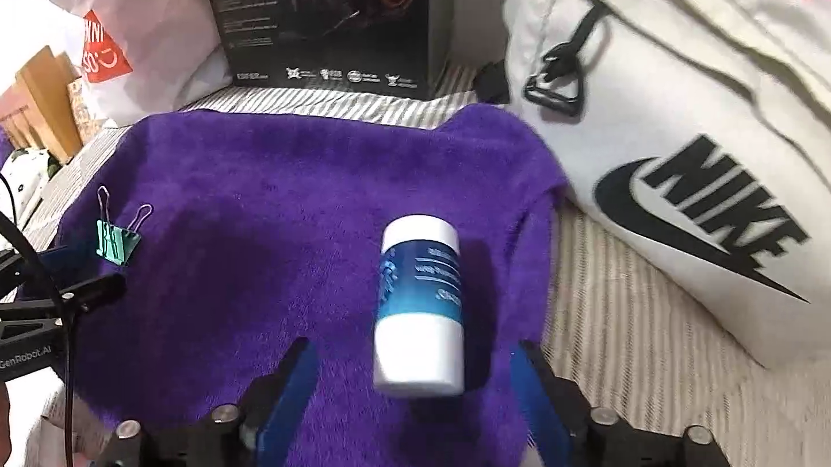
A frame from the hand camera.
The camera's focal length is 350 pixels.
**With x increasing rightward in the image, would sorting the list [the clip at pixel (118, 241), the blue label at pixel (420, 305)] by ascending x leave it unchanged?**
yes

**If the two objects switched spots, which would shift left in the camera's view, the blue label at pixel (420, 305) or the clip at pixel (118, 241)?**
the blue label

